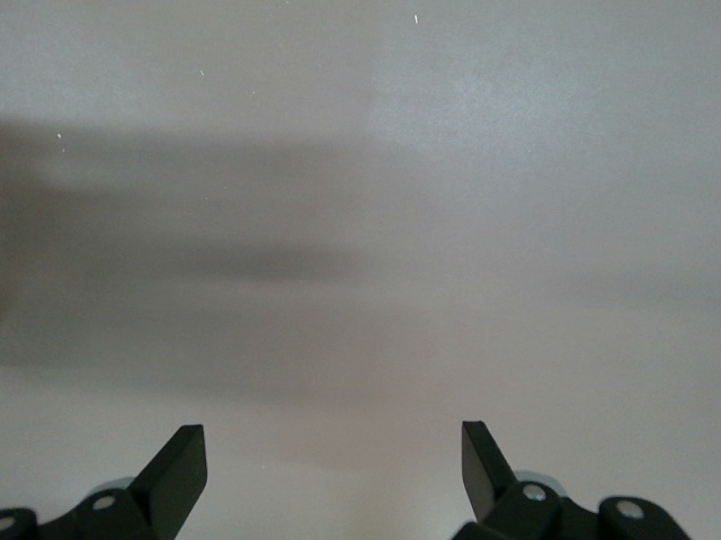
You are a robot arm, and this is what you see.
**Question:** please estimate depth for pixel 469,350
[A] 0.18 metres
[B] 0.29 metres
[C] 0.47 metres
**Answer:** C

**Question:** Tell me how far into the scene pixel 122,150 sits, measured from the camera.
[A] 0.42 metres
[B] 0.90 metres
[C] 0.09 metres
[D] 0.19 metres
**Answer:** A

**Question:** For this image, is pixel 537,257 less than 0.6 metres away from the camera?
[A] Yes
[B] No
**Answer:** A

